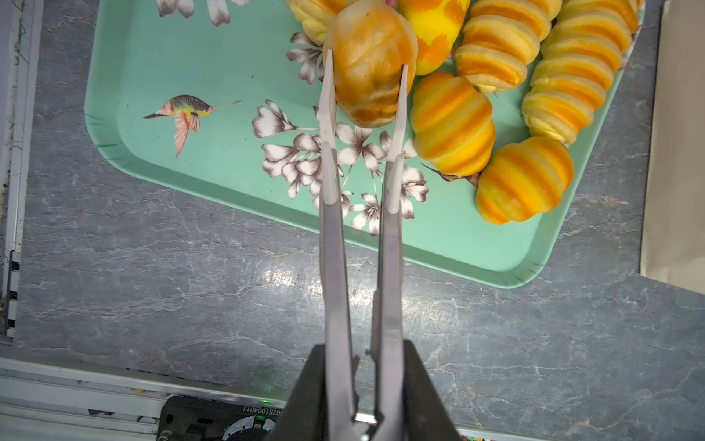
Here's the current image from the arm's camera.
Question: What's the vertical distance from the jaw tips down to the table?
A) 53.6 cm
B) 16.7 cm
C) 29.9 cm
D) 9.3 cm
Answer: B

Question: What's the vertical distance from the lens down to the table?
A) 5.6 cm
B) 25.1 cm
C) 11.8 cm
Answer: B

